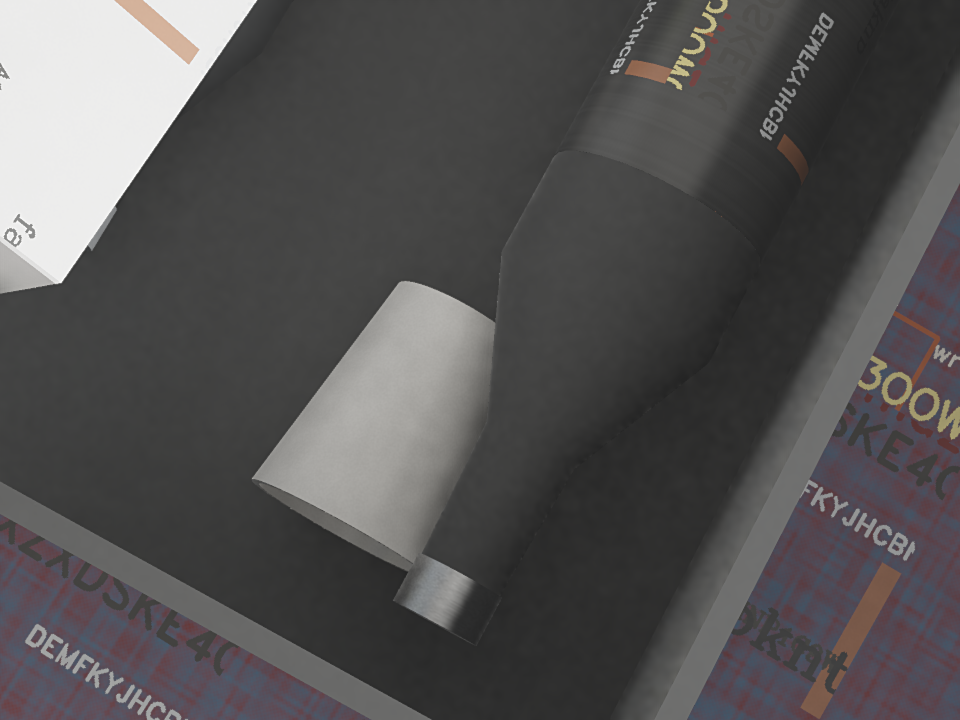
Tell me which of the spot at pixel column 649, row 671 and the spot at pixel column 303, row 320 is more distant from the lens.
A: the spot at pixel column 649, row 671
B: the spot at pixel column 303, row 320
B: the spot at pixel column 303, row 320
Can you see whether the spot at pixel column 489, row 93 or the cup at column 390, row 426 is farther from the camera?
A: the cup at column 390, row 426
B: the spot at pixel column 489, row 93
B: the spot at pixel column 489, row 93
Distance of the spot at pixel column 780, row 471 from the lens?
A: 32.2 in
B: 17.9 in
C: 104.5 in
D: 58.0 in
B: 17.9 in
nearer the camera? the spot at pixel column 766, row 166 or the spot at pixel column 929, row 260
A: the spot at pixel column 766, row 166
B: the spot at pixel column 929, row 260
A: the spot at pixel column 766, row 166
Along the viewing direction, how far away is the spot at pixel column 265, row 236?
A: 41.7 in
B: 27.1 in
B: 27.1 in
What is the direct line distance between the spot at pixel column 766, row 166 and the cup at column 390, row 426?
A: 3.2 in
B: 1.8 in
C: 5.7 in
C: 5.7 in
